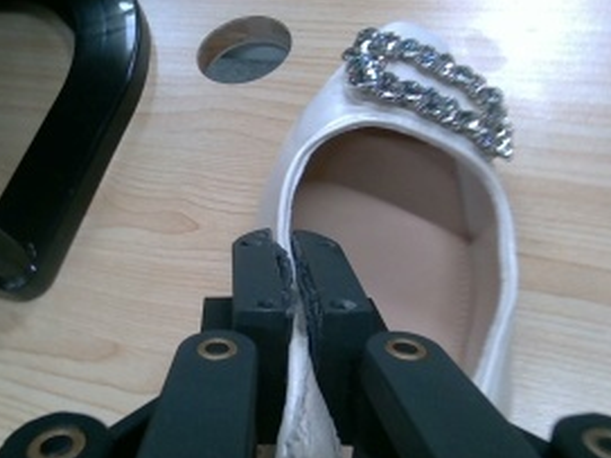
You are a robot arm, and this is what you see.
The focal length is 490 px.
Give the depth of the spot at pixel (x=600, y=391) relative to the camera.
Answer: 15.8 cm or so.
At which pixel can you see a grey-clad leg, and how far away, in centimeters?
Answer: I can't answer that: there isn't a grey-clad leg in the photo.
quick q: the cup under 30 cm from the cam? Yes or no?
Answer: I'd need a view that shows the cup, and this one doesn't.
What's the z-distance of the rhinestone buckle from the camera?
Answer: Close to 15.5 cm.
